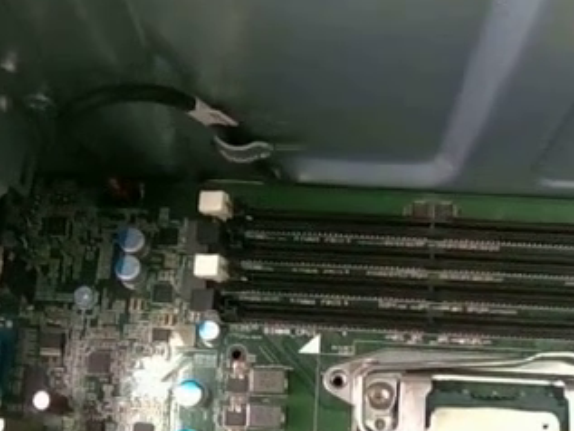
What depth does the camera see the surface at (497, 187) at?
(A) 9.2 inches
(B) 15.5 inches
-> A
the depth at the surface at (417, 154)?
(A) 5.9 inches
(B) 8.7 inches
-> B
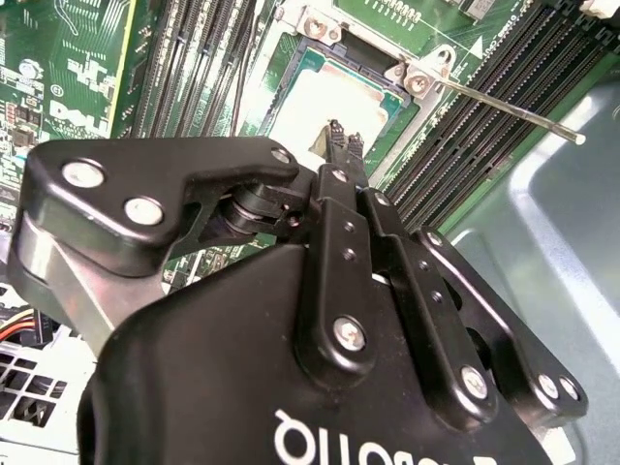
What depth does the camera see the cpu at (325, 102) at?
(A) 3.1 inches
(B) 6.2 inches
-> B
the depth at the surface at (19, 71)?
(A) 6.3 inches
(B) 28.5 inches
(C) 60.9 inches
(D) 13.4 inches
-> A
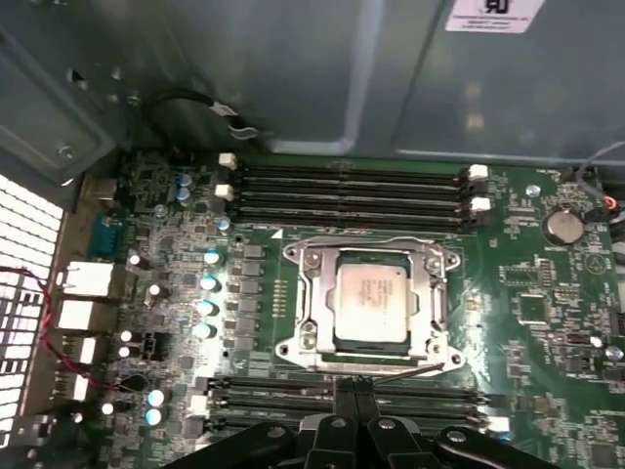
What depth does the camera see the cpu cover at (311, 304) at?
(A) 2.5 inches
(B) 3.7 inches
(C) 8.5 inches
(D) 5.6 inches
-> C
the depth at the thin locking lever at (418, 370)?
(A) 58.1 inches
(B) 30.3 inches
(C) 8.2 inches
(D) 15.7 inches
-> C
